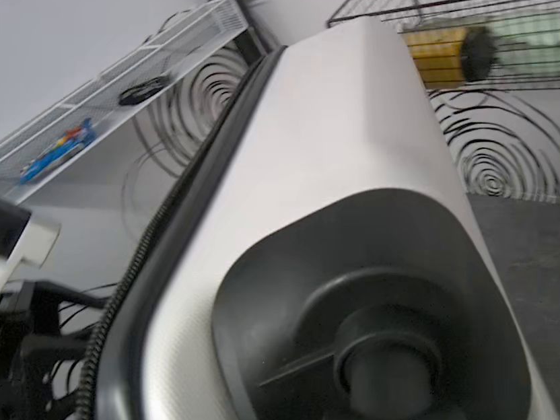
1. Can you tell if pixel x=191, y=11 is more than 130 cm away from the camera?
no
2. Of pixel x=23, y=48 and pixel x=23, y=311, which lies nearer to the camera?
pixel x=23, y=311
3. distance pixel x=73, y=36 and pixel x=191, y=11
I need it in cm. Number only.
17.8
4. the depth at pixel x=224, y=128? I need it in cm. Number only.
20.3
5. Can you tell if pixel x=73, y=36 is more than 30 cm away from the camera?
yes
